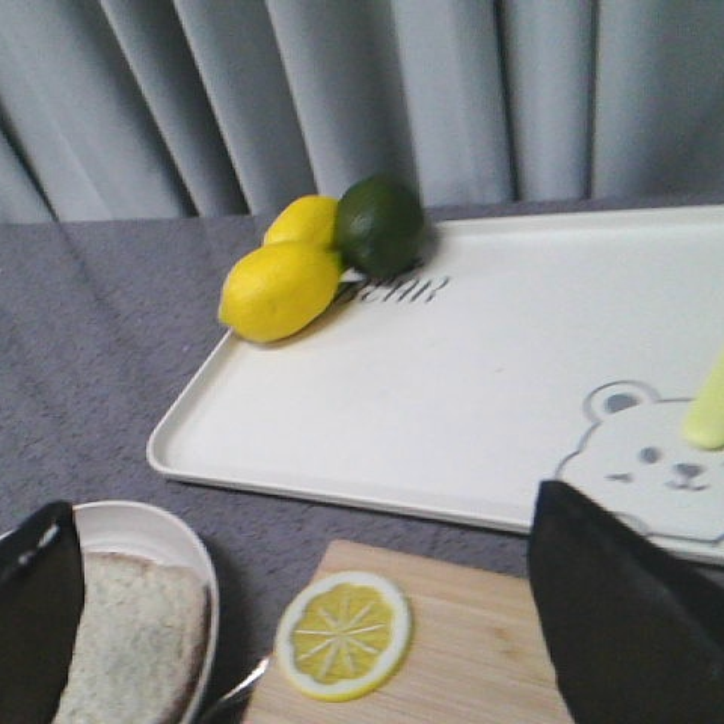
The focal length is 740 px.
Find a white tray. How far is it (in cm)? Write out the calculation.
Location: (548, 347)
Opposite edges: (187, 386), (697, 386)
Size in pixels = 697 − 187 = 510 px
Physical size ≈ 30.8 cm
Distance = focal length × physical size ÷ size in pixels = 740 × 30.8 ÷ 510 = 44.7 cm
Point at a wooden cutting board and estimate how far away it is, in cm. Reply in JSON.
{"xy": [477, 667], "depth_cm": 29.6}
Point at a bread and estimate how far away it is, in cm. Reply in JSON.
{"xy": [142, 634], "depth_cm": 32.4}
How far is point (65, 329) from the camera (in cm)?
66.0
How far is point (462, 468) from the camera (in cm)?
39.6
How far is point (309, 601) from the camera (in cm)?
33.6
